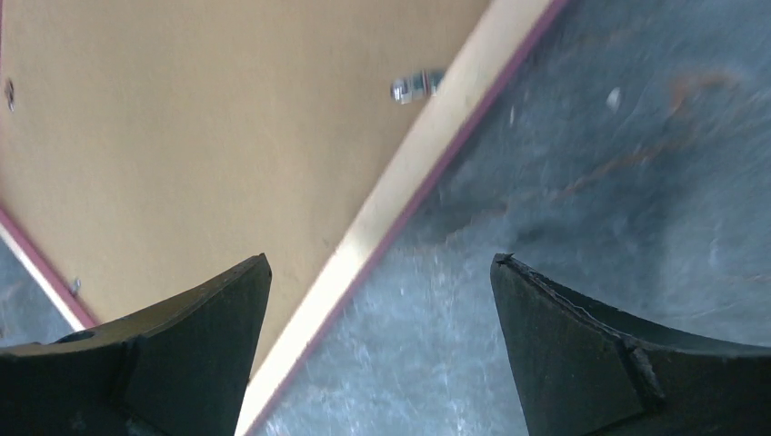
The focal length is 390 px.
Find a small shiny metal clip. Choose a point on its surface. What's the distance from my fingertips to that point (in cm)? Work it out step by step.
Where the fingertips would meet: pixel (379, 263), depth: about 15.0 cm
Small shiny metal clip: pixel (410, 88), depth: about 16.1 cm
Ahead = object depth - fingertip depth = 16.1 - 15.0 = 1.1 cm
Right of the fingertips: about 1.3 cm
Down from the fingertips: about -7.0 cm
Distance = sqrt(ahead^2 + right^2 + down^2) = sqrt(1.1^2 + 1.3^2 + (-7.0)^2) = 7.2 cm
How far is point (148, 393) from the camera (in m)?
0.073
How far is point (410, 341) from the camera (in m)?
0.191
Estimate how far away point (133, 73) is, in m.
0.241
